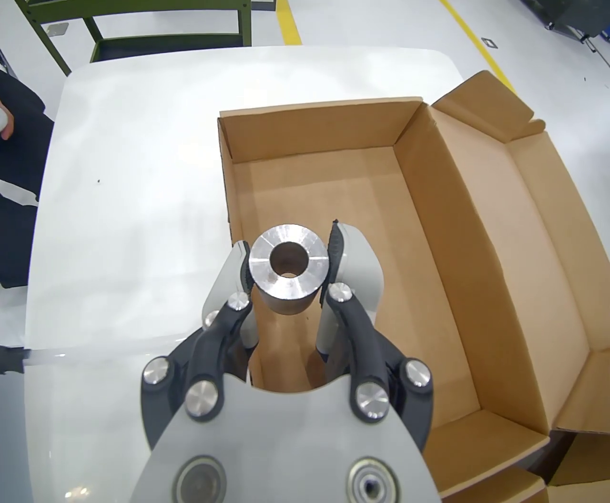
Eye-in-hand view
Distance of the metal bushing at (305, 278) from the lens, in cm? 10.6 centimeters or so.
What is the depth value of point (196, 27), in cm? Approximately 119.7 centimeters.
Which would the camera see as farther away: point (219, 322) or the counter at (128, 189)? The counter at (128, 189) is further away.
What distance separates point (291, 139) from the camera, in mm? The depth is 242 millimeters.
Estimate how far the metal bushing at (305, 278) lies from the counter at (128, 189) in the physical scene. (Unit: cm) Around 24.6 centimeters, point to point.
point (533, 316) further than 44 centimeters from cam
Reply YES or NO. NO
